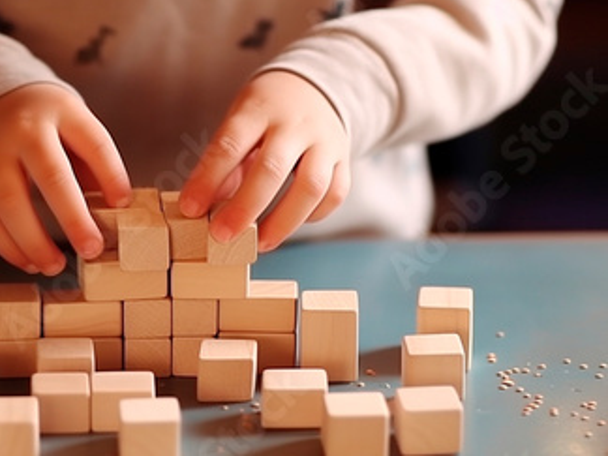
(1) Pixel <147, 109> nearer to the lens than the wooden block at <329, 333>?
Solution: No
(2) From the camera, how far is pixel <456, 252>? (Unit: feet)
Solution: Its depth is about 4.5 ft.
(3) How far from the camera would you say pixel <301, 325> is? (Unit: feet)
Solution: Pixel <301, 325> sits about 3.9 ft away.
(4) More than 2.1 ft between the camera and pixel <445, 34>?
Solution: Yes
